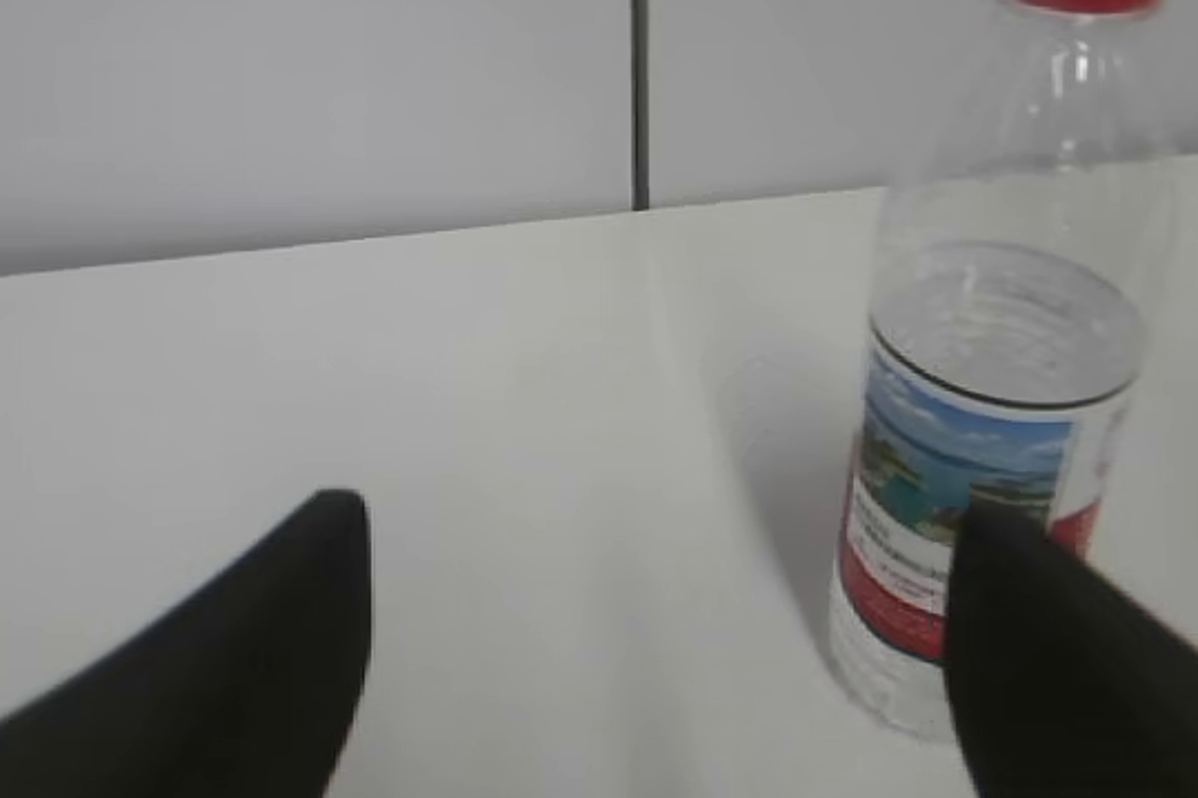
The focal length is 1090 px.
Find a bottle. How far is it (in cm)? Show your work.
Pixel: (1027, 221)
Endpoints: (869, 300), (1146, 336)
Size in the image = √((1146 - 869)² + (336 - 300)²) = 279 px
True size ≈ 5.9 cm
Distance from the camera = focal length × true size / size in the image = 1090 × 5.9 / 279 = 23.1 cm
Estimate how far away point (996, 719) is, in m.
0.105
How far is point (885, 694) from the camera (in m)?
0.289
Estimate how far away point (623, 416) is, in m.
0.406
